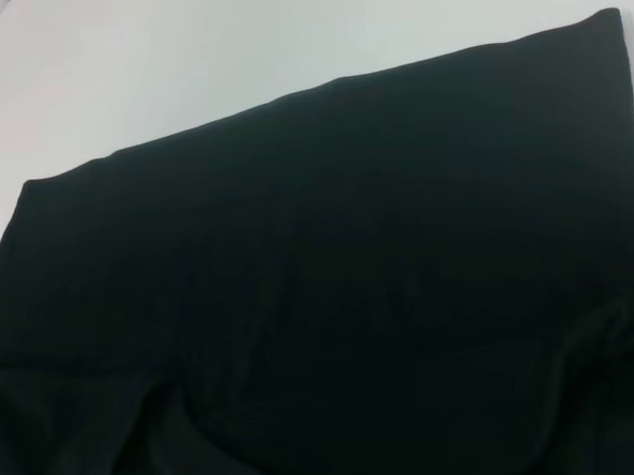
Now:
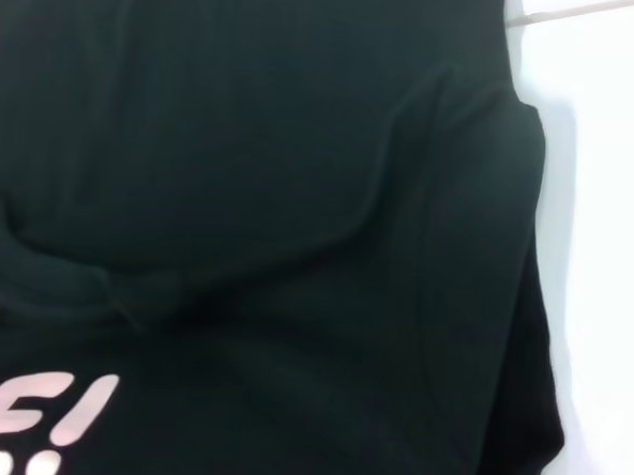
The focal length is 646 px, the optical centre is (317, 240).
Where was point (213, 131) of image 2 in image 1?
[383, 342]
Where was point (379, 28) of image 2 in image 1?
[544, 249]
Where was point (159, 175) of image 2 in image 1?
[332, 384]
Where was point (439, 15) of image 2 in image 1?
[606, 240]
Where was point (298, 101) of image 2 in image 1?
[467, 318]
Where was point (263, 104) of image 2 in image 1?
[432, 318]
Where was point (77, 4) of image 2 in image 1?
[245, 206]
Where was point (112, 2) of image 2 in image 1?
[278, 206]
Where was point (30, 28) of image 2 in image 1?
[202, 225]
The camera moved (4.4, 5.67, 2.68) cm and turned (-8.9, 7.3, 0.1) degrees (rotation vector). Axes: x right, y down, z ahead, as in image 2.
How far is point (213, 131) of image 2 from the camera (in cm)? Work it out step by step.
Match in image 1: (383, 342)
Lens distortion: small
Without the rotation = (383, 342) rotated by (8.9, -7.3, -0.1) degrees = (300, 240)
Shift in y = 240 - 131 = 109 px
Pixels from centre = 240 - 240 = 0 px
Depth = (focal length × move down - pixels from centre × move ahead) / shift = (646 × 5.67 - 0 × 2.68) / 109 = (3662.82 - 0) / 109 = 3662.82 / 109 = 33.6 cm
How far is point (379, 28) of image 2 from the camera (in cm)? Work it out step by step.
Match in image 1: (544, 249)
Lens distortion: small
Without the rotation = (544, 249) rotated by (8.9, -7.3, -0.1) degrees = (457, 149)
Shift in y = 149 - 28 = 121 px
Pixels from centre = 149 - 240 = -91 px
Depth = (focal length × move down - pixels from centre × move ahead) / shift = (646 × 5.67 - (-91) × 2.68) / 121 = (3662.82 - (-243.88)) / 121 = 3906.7 / 121 = 32.3 cm
